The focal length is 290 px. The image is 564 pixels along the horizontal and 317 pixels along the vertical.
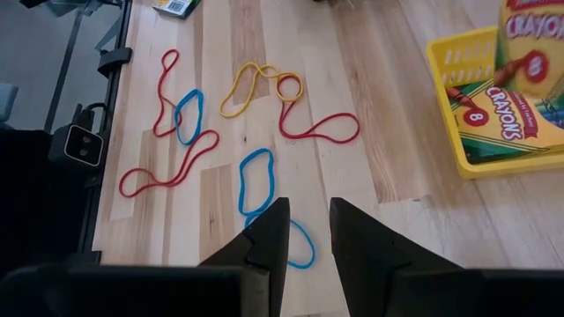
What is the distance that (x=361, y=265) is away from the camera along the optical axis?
0.073 meters

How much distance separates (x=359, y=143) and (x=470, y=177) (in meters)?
0.095

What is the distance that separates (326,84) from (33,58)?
298.3 centimetres

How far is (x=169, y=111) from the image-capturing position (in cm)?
37.0

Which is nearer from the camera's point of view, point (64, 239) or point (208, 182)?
point (208, 182)

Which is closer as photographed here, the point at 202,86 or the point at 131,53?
the point at 202,86

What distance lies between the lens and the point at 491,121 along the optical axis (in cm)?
23.3

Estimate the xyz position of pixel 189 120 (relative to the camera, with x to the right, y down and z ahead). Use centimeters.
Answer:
(-11.4, -4.9, 35.3)

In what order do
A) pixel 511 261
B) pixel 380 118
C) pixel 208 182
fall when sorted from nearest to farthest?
pixel 511 261 < pixel 380 118 < pixel 208 182

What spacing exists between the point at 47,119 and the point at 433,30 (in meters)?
2.421

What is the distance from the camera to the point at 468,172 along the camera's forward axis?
0.194m

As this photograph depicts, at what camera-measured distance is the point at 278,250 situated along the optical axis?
0.067 metres

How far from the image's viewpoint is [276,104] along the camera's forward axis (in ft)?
1.057

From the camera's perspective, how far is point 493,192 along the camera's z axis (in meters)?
0.226

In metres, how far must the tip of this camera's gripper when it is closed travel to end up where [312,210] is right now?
0.159

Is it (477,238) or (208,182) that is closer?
(477,238)

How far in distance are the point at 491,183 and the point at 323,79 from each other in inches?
7.29

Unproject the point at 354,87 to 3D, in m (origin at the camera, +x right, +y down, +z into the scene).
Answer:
(0.076, -0.076, 0.300)

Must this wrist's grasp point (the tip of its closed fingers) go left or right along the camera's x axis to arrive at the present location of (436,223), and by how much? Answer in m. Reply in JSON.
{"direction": "right", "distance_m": 0.114}

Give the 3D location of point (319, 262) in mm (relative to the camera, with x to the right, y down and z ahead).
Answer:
(32, 89, 246)

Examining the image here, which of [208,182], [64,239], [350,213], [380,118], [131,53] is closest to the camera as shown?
[350,213]

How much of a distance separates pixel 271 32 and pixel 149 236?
0.286 metres

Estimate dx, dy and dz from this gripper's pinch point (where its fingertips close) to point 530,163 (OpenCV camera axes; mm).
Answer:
(145, -16, 69)

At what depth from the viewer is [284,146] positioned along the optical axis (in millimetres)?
299

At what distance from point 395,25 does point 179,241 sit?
0.329m

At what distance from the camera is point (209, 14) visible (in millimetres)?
420

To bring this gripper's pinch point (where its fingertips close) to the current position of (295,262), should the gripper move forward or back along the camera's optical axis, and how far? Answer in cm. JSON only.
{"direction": "forward", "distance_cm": 14.3}
